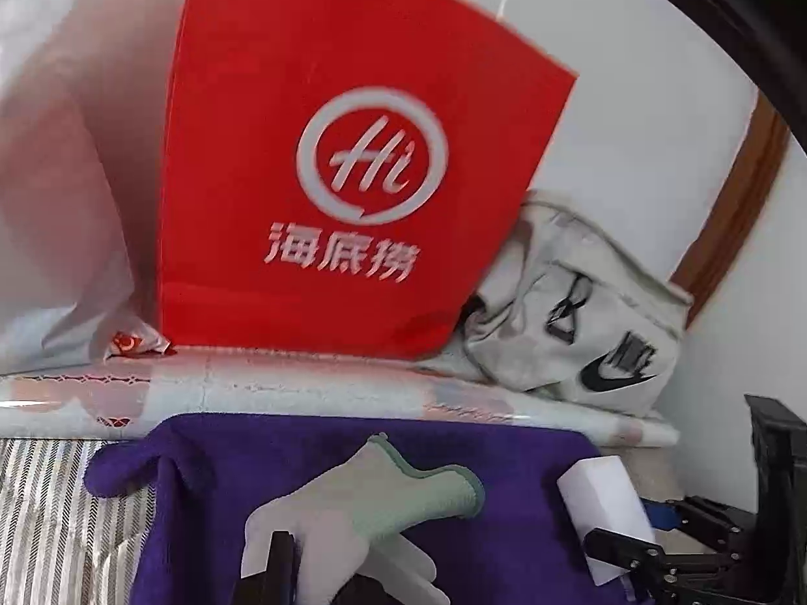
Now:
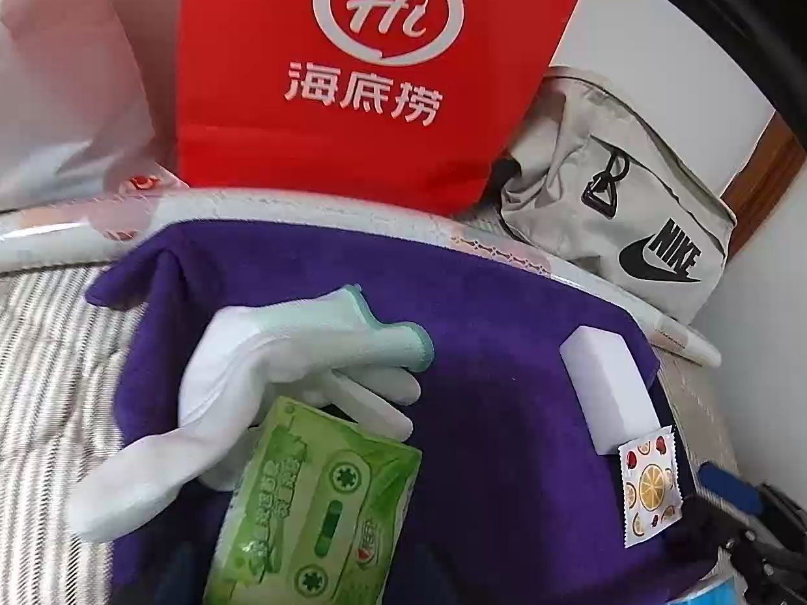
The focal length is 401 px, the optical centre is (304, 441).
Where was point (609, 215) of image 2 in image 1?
[570, 341]
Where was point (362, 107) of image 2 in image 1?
[339, 267]
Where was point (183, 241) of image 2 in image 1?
[176, 439]
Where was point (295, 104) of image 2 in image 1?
[274, 267]
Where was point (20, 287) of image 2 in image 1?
[14, 456]
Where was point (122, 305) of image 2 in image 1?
[120, 494]
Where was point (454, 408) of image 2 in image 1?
hidden
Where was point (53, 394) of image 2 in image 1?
[68, 582]
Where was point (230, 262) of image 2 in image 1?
[222, 456]
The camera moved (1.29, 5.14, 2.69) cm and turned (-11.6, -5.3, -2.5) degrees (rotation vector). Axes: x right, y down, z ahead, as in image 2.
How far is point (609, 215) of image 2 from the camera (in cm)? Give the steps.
Same point in image 1: (570, 341)
Lens distortion: too large to triangulate
Depth by eye ≈ 21.0 cm
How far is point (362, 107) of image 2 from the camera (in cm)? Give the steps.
Same point in image 1: (339, 267)
Lens distortion: too large to triangulate
Depth by eye ≈ 18.0 cm
